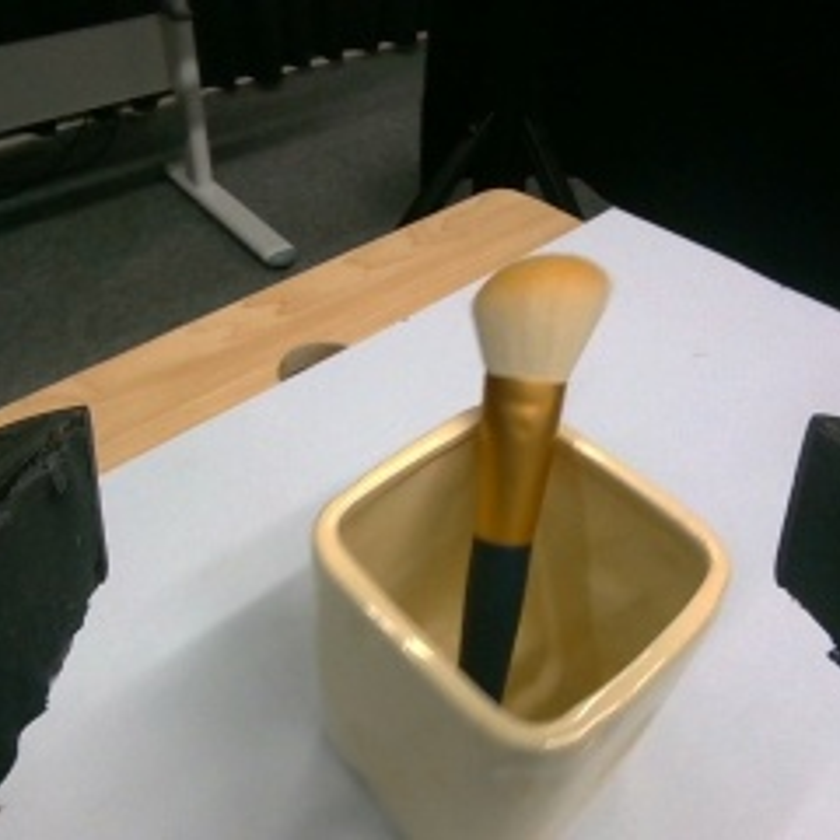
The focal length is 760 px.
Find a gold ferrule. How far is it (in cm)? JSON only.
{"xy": [523, 404], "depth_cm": 20.0}
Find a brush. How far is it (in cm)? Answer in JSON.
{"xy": [537, 306], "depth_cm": 19.1}
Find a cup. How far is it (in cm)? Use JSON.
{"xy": [477, 768], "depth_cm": 16.5}
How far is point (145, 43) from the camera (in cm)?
156.4
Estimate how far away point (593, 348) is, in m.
0.42
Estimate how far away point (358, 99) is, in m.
2.27
